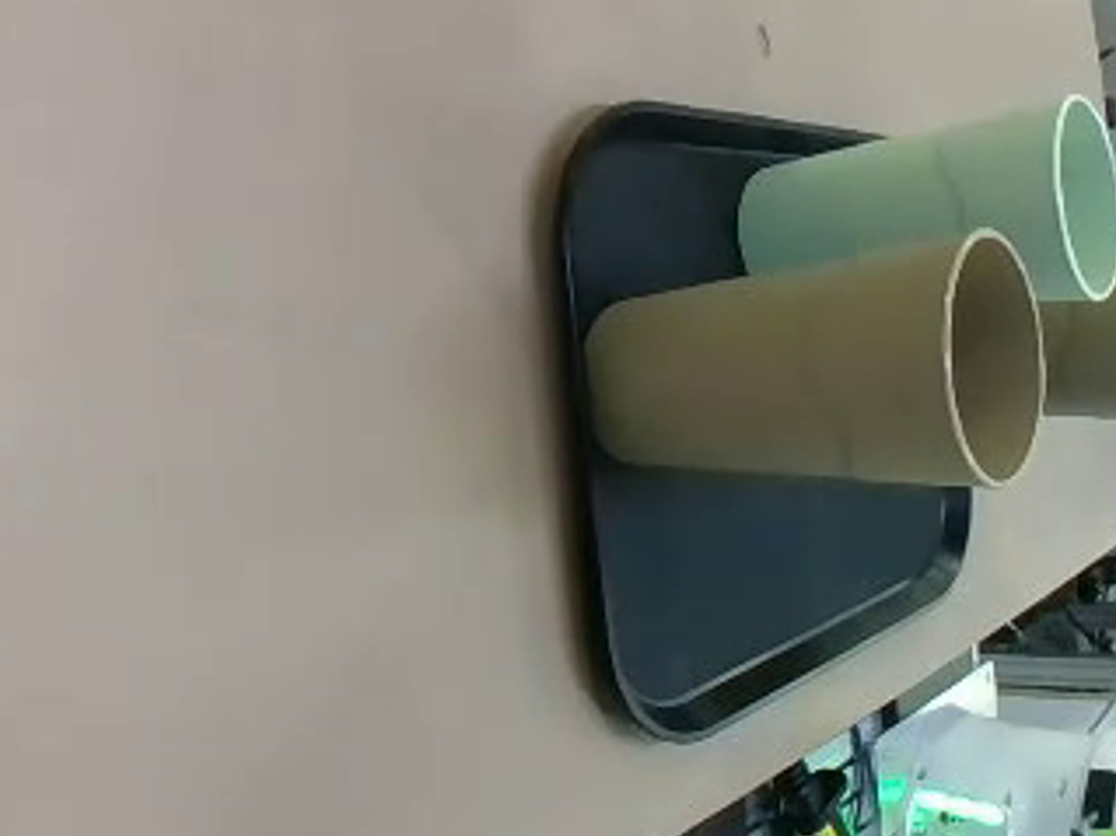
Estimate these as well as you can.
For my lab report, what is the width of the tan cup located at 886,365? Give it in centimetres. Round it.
7 centimetres
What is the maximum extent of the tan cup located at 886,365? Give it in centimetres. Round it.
17 centimetres
